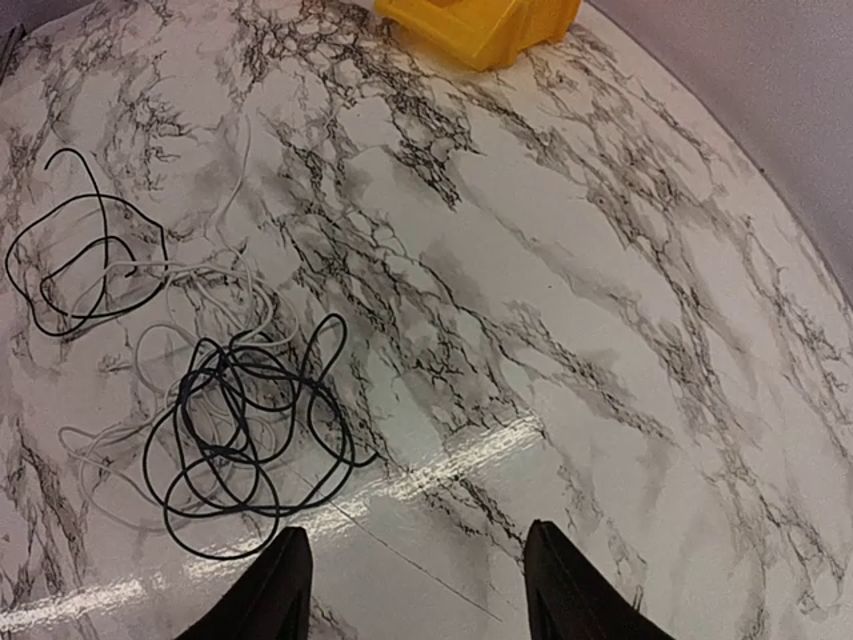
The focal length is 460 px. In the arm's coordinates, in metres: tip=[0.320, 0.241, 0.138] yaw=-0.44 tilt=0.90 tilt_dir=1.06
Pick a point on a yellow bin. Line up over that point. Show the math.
Yellow bin: pixel (484, 34)
Where the gripper would land: (395, 533)
Error right in the image ≈ 0.063 m
Error up in the image ≈ 0.337 m
Image right, in the arm's axes = (cos(yaw), sin(yaw)) = (cos(-0.44), sin(-0.44)) = (0.905, -0.426)
Image up, in the arm's axes = (-sin(yaw), cos(yaw)) = (0.426, 0.905)
Move = error right × image right + error up × image up = 0.063 × (0.905, -0.426) + 0.337 × (0.426, 0.905) = (0.201, 0.278) m
Goal = tip + move = (0.320, 0.241) + (0.201, 0.278) = (0.521, 0.519) m
Length of the move = √(0.201² + 0.278²) = 0.343 m
Lined up before the move (within 0.02 m)? 0.343 ≥ 0.02, so no
